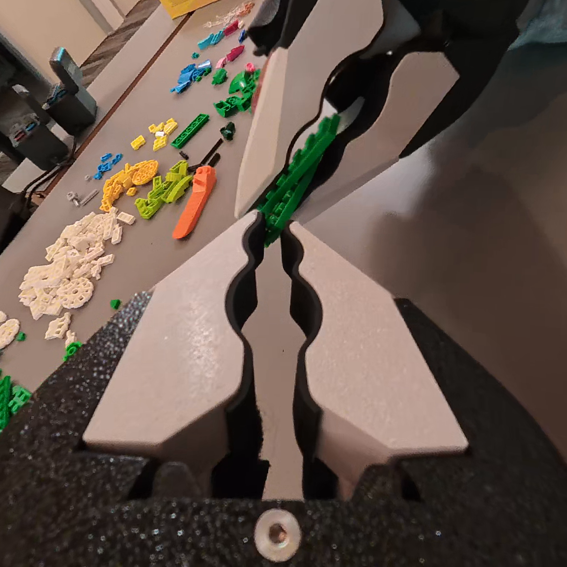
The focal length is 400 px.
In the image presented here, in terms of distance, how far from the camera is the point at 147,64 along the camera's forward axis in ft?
1.98

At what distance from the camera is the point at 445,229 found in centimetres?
21.3

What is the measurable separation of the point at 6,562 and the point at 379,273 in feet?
0.63

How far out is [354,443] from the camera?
0.07 metres

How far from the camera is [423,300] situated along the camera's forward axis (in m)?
0.20

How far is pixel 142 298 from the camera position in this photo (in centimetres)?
9.4

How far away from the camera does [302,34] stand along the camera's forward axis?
135 mm

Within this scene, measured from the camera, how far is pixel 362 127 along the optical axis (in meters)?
0.16

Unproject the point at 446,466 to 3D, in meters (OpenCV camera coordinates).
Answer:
(0.025, 0.028, 0.064)

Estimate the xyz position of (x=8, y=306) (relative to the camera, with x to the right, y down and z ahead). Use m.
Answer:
(-0.268, 0.020, 0.380)

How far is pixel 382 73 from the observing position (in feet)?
0.51

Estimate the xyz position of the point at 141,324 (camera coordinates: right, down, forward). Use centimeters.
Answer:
(-3.1, 0.8, 8.6)

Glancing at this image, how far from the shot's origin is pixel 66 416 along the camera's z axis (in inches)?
2.69

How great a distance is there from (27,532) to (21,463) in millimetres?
11
